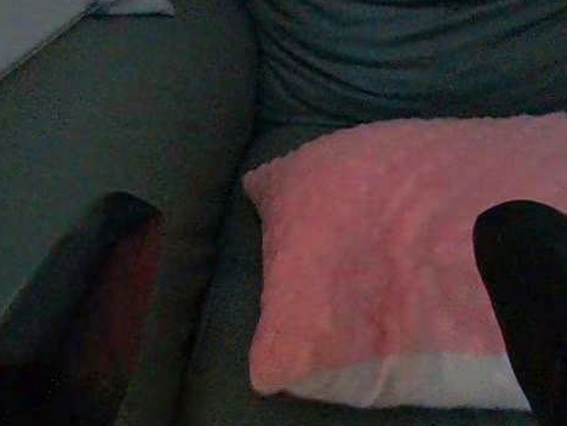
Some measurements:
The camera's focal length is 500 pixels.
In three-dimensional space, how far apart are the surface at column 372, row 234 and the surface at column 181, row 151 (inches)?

6.2

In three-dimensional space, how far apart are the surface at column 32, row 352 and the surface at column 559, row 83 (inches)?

23.9

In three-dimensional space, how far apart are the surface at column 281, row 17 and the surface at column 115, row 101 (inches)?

11.5

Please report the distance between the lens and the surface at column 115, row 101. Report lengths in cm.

32.8

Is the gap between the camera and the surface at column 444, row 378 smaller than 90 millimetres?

no

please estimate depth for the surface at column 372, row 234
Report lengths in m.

0.261

